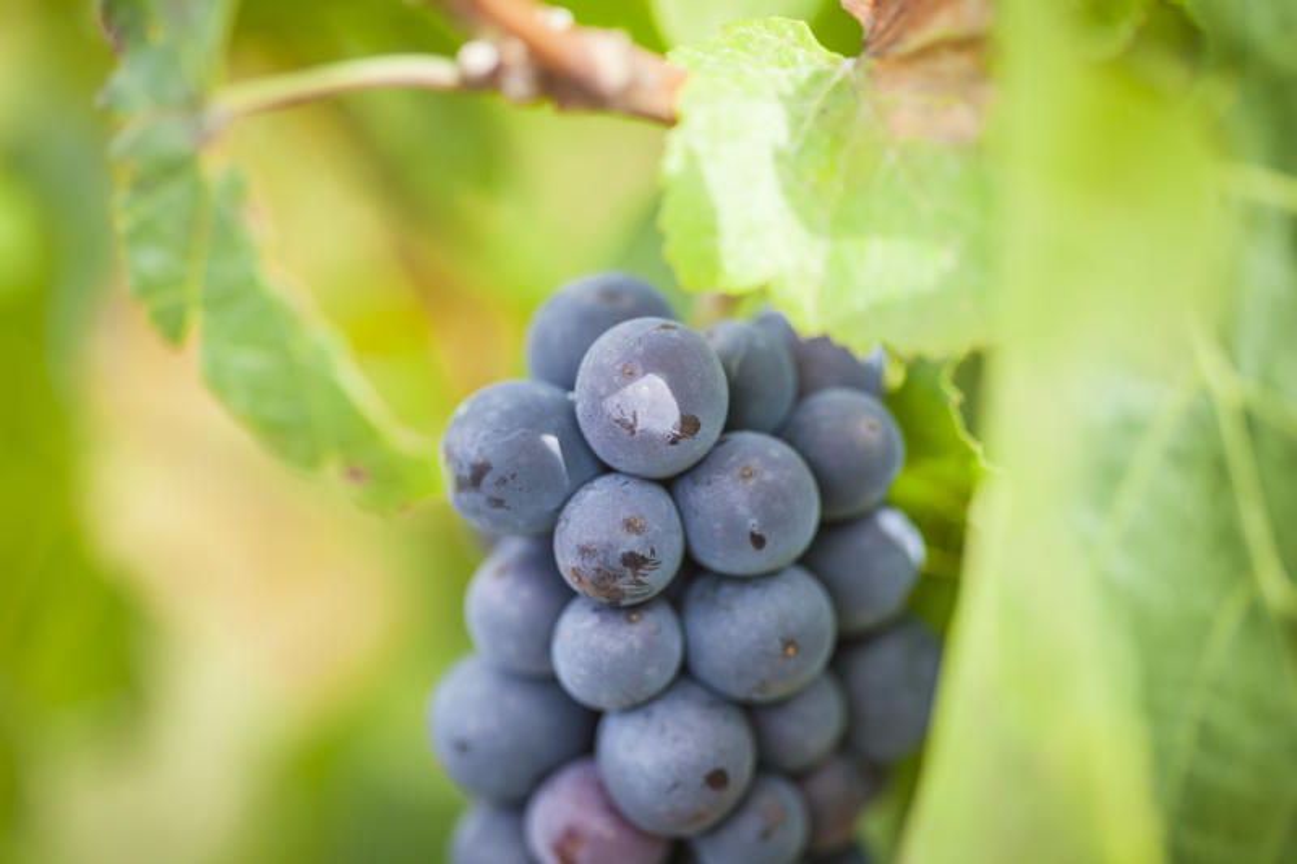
Question: Teleop here, how wide is the ripe grape at (503, 730) so I can set the jaws?
Answer: 0.012m

Question: How wide is the single grape at (650, 397), for grasping purposes?
[A] 0.013m
[B] 0.084m
[C] 0.045m
[D] 0.025m
Answer: [A]

Question: Of the single grape at (650, 397) and the ripe grape at (503, 730), which sits deeper in the scene?
[A] the single grape
[B] the ripe grape
Answer: [B]

